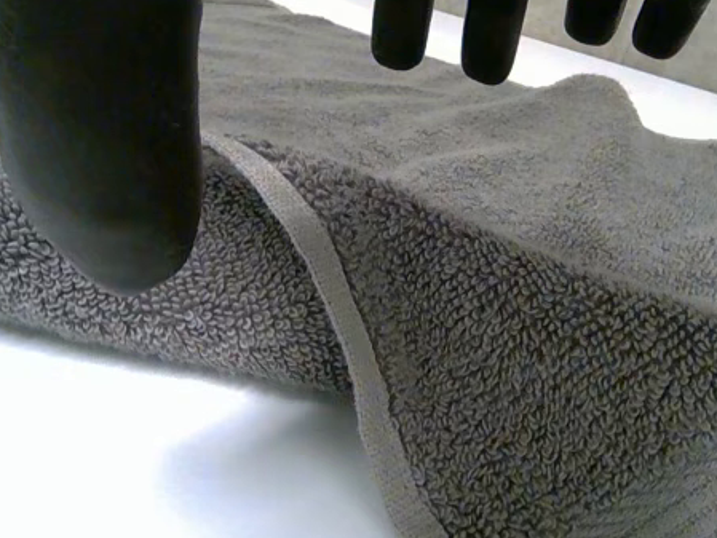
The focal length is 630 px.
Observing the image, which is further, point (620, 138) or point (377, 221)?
point (620, 138)

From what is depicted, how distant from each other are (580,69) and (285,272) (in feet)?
1.927

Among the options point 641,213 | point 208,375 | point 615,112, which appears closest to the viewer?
point 208,375

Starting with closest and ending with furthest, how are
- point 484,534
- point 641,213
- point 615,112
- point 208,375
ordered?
point 484,534, point 208,375, point 641,213, point 615,112

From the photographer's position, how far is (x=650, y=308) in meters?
0.128

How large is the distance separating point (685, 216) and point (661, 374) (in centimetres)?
17.9

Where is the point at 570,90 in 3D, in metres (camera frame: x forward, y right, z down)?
(0.383, 0.134, -0.113)

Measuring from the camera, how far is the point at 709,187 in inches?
12.08

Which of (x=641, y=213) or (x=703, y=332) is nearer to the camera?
(x=703, y=332)

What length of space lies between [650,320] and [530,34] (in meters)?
0.708

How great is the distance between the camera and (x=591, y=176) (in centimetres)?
29.2

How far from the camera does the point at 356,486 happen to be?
0.467 feet

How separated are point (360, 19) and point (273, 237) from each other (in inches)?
22.70

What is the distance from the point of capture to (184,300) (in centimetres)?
15.5

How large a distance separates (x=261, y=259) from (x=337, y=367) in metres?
0.032

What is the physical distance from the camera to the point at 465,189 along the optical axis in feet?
0.854

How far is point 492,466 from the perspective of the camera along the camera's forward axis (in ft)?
0.417

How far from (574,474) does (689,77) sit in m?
0.650

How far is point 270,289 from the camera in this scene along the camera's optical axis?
0.487ft

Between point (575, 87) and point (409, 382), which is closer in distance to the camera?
point (409, 382)

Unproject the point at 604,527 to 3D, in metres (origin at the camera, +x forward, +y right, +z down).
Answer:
(0.122, 0.048, 0.050)

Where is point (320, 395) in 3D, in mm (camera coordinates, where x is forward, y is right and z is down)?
(160, -9, 31)

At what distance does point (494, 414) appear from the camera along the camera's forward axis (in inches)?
5.11
